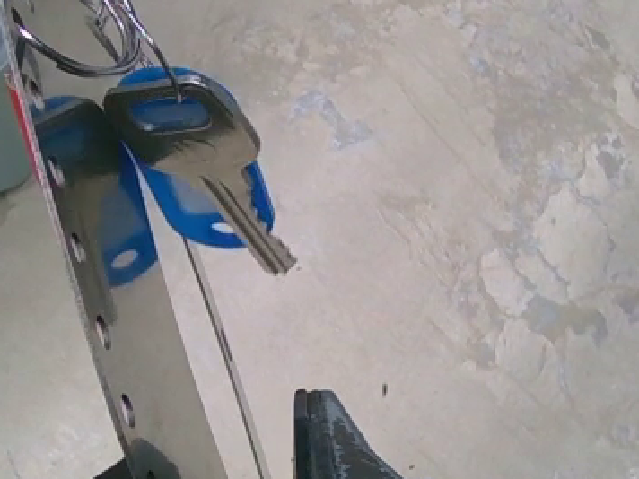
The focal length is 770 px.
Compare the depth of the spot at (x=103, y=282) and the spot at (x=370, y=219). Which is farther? the spot at (x=370, y=219)
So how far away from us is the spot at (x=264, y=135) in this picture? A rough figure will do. 0.50 m
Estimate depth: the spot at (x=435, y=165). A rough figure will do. 0.50 m
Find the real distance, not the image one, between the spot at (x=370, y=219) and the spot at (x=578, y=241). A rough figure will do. 0.13 m
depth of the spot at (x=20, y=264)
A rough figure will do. 0.44 m
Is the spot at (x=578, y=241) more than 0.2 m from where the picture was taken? yes
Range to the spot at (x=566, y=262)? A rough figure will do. 0.46 m
